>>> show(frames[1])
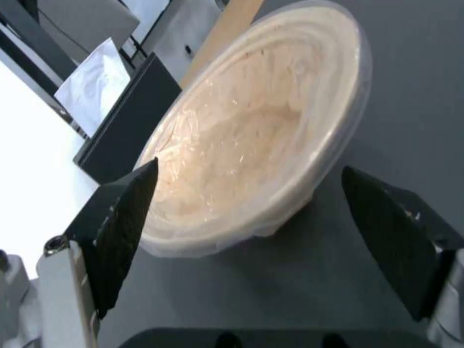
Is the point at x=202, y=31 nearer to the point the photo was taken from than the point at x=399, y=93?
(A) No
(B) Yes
(A) No
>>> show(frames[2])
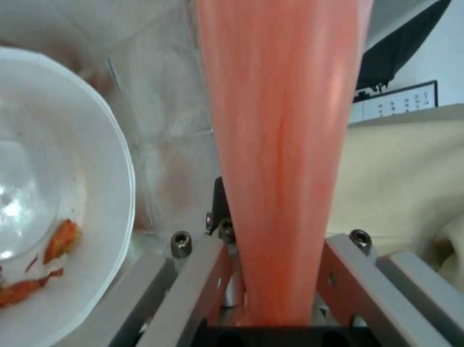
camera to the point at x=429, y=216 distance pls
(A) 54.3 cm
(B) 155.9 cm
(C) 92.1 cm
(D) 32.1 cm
(A) 54.3 cm
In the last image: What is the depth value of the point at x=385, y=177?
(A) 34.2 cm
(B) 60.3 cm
(B) 60.3 cm
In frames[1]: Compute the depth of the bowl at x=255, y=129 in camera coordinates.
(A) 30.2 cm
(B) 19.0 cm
(B) 19.0 cm
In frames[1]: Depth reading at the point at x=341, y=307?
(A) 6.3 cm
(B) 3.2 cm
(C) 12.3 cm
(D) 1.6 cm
(C) 12.3 cm
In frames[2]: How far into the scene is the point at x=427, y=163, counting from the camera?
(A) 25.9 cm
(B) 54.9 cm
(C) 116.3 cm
(B) 54.9 cm
